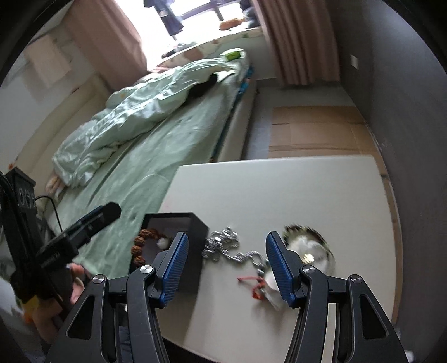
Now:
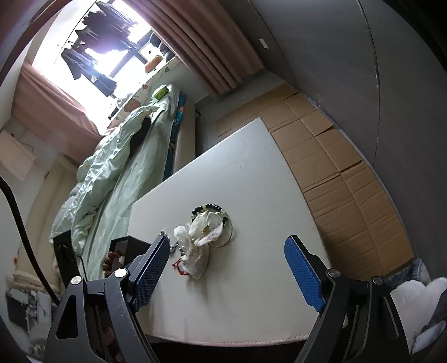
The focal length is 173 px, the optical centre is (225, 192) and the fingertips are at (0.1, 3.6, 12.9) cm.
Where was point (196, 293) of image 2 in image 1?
[265, 322]
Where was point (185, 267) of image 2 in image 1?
[271, 295]
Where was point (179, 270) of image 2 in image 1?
[253, 292]
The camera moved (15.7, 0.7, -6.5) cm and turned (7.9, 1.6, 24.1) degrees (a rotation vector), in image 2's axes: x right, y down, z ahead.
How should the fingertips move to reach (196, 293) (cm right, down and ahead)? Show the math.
In image 1: (265, 322)
Lens distortion: too large to triangulate
Depth ≈ 21.3 cm
Right of the camera ≈ -4.2 cm
Down from the camera ≈ 14.5 cm
From the fingertips = (right, down, depth) - fingertips = (-4.2, 14.5, 21.3) - (0.1, 3.6, 12.9) = (-4.3, 10.9, 8.4) cm
If I closed now, would that point be between the fingertips? no
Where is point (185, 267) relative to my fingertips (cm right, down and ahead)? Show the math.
In image 1: (271, 295)
Lens distortion: too large to triangulate
Depth ≈ 22.1 cm
Right of the camera ≈ -5.6 cm
Down from the camera ≈ 10.5 cm
From the fingertips = (right, down, depth) - fingertips = (-5.6, 10.5, 22.1) - (0.1, 3.6, 12.9) = (-5.7, 6.9, 9.2) cm
If I closed now, would that point be between the fingertips? no
